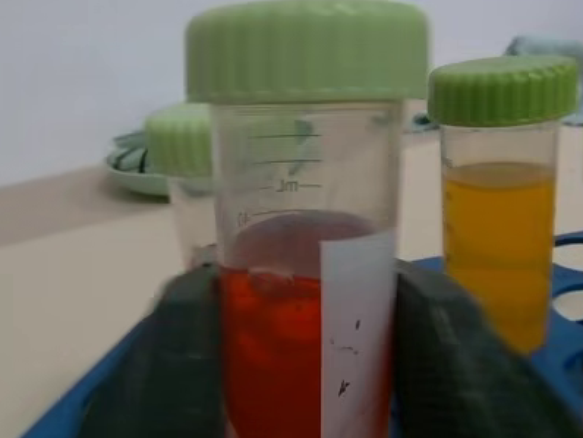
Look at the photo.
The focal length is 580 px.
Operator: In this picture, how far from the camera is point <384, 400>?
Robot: The camera is 3.4 in from point <384, 400>.
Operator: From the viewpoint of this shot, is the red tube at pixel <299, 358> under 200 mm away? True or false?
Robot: true
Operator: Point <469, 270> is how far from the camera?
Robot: The depth is 6.1 in.
